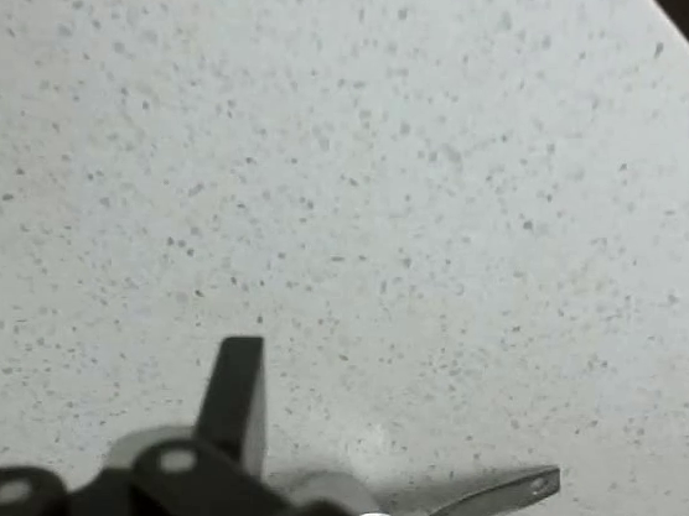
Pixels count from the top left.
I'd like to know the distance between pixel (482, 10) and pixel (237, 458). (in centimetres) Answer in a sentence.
The segment joining pixel (482, 10) and pixel (237, 458) has a length of 20.2cm.
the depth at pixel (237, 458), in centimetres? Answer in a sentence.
Pixel (237, 458) has a depth from the camera of 12.3cm.
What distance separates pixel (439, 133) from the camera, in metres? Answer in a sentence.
Looking through the camera, pixel (439, 133) is about 0.307m away.
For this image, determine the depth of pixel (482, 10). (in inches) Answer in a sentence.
In this image, the depth of pixel (482, 10) is roughly 11.3in.
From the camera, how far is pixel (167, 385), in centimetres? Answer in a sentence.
Looking through the camera, pixel (167, 385) is about 36.3cm away.
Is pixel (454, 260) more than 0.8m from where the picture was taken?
no
